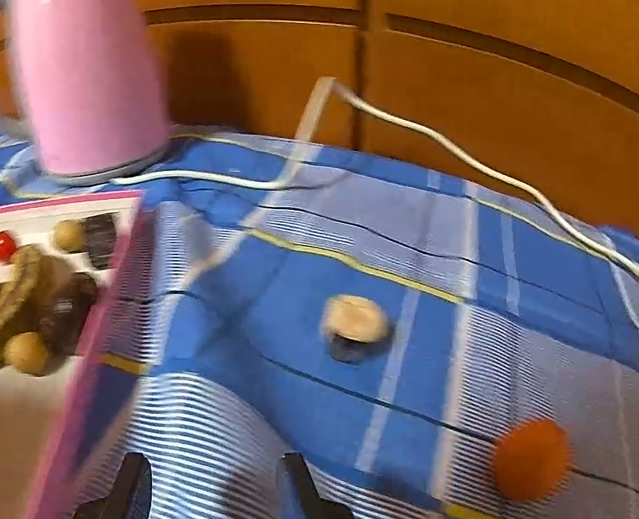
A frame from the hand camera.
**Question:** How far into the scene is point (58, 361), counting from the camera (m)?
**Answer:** About 0.21 m.

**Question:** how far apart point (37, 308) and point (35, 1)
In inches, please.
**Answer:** Around 12 in, point to point.

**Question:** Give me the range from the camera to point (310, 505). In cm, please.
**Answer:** 9 cm or so.

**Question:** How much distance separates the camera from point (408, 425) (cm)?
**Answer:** The depth is 21 cm.

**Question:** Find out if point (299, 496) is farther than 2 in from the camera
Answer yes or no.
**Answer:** Yes

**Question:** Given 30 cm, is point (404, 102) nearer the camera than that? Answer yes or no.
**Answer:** No

